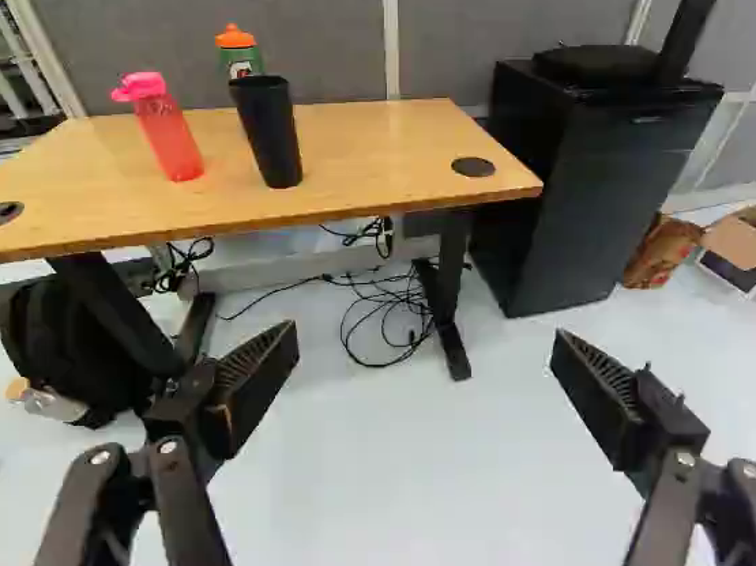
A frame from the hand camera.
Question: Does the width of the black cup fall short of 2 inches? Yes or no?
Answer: no

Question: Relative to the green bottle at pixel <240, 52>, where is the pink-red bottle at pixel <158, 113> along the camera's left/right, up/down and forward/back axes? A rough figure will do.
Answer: 3 inches to the left, then 6 inches down, then 4 inches back

